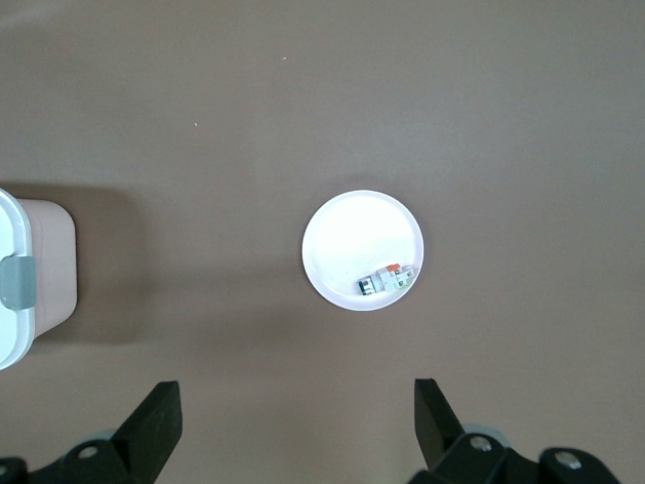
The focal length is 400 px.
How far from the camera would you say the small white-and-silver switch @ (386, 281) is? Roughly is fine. 0.59 m
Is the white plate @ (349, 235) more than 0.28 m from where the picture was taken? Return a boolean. true
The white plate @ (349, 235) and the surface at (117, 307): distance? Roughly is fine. 0.39 m
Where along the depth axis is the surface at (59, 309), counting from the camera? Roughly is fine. 0.58 m
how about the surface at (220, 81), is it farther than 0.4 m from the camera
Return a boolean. true
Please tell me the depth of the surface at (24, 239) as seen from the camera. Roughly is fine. 0.48 m
